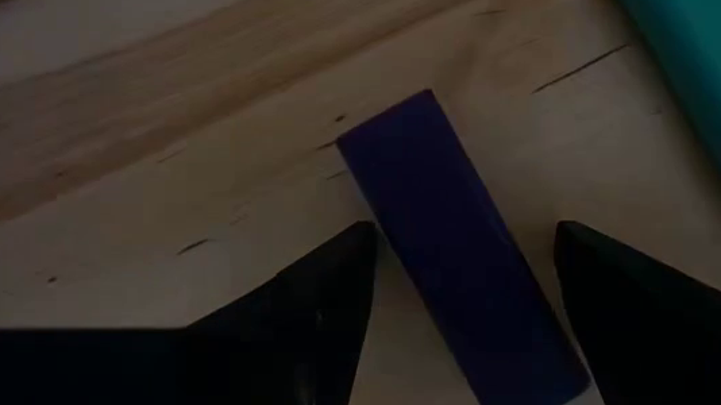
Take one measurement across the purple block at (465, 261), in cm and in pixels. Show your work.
True span ≈ 2.3 cm
Edge pixels: (417, 288), (512, 236)
Span in pixels = √((512 − 417)² + (288 − 236)²) = 108 px
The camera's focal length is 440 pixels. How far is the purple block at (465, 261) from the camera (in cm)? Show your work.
Depth = focal length × true span / span in pixels = 440 × 2.3 / 108 = 9.4 cm
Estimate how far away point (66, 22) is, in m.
0.109
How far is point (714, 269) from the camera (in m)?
0.104
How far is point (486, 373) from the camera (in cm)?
9.4
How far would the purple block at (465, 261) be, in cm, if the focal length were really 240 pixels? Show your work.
Depth = focal length × true span / span in pixels = 240 × 2.3 / 108 = 5.1 cm
